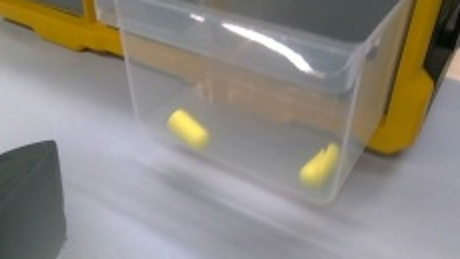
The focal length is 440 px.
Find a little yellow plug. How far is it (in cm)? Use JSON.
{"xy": [183, 123], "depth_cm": 21.5}
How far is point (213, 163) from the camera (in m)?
0.252
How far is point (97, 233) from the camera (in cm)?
21.1
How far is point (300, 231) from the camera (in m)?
0.212
